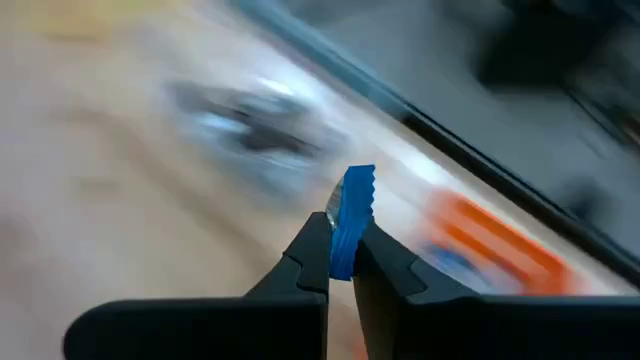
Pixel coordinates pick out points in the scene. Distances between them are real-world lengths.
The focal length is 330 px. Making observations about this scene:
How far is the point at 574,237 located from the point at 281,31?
409mm

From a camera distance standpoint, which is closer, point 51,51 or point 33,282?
point 33,282

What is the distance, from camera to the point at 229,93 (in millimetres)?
345

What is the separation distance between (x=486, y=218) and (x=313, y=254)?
0.726ft

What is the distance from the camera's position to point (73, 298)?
20.6cm

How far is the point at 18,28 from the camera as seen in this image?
1.081 feet

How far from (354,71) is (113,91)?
0.257 meters

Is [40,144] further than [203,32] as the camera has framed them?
No

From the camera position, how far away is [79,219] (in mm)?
235

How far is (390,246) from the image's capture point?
81 millimetres

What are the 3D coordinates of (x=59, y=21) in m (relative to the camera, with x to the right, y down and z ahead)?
(-0.268, -0.162, 0.333)

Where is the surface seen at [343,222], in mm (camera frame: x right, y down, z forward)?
(7, 13, 92)

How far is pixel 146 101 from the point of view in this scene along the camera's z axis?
313mm

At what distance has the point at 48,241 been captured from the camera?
0.222 metres

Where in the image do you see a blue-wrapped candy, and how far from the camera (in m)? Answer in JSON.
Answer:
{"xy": [350, 225], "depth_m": 0.092}

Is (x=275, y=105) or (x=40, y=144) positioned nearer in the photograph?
(x=40, y=144)

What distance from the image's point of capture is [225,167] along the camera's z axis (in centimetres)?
28.7

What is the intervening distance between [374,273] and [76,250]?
234mm
